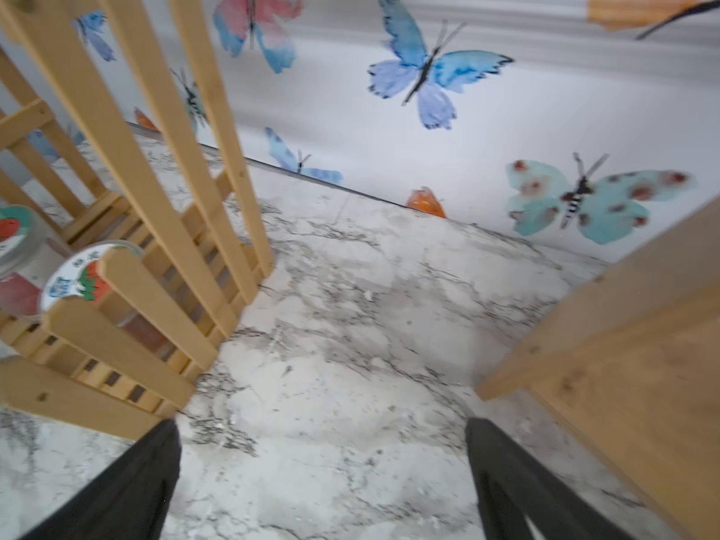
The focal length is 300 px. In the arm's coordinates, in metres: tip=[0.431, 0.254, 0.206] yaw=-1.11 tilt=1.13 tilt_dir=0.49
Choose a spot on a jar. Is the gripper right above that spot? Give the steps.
Jar: pixel (3, 254)
Where the gripper would land: (330, 491)
Gap right in the picture: about -0.284 m
Gap up in the picture: about 0.153 m
Picture right, in the arm's axes = (cos(yaw), sin(yaw)) = (cos(-1.11), sin(-1.11)) = (0.445, -0.896)
Picture up, in the arm's axes = (-sin(yaw), cos(yaw)) = (0.896, 0.445)
Move = gap right * picture right + gap up * picture up = -0.284 * (0.445, -0.896) + 0.153 * (0.896, 0.445) = (0.011, 0.323) m
New position = tip + move = (0.431, 0.254) + (0.011, 0.323) = (0.442, 0.577) m
Length of the move = sqrt(0.011^2 + 0.323^2) = 0.323 m
Lined up (within 0.02 m)? 0.323 >= 0.02, so no
